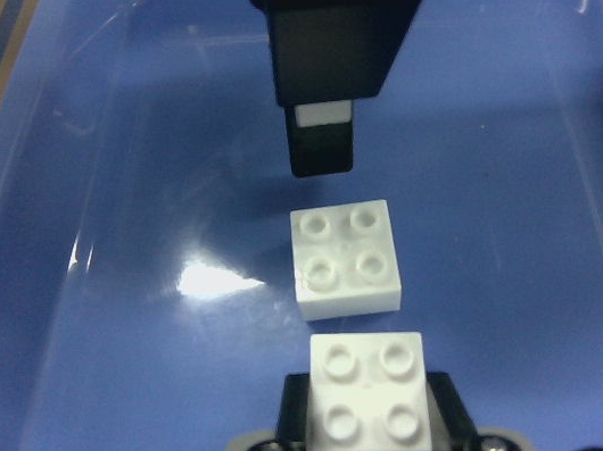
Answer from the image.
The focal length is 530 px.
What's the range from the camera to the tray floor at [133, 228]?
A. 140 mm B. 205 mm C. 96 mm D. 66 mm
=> B
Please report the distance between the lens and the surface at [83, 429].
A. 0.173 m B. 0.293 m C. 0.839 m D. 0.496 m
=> A
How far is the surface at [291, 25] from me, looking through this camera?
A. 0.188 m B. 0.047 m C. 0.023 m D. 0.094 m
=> D
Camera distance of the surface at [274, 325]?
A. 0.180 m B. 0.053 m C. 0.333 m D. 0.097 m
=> A
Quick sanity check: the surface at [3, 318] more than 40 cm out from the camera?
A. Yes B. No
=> B
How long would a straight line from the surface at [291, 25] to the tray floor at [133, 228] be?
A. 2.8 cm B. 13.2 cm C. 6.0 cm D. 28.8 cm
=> B
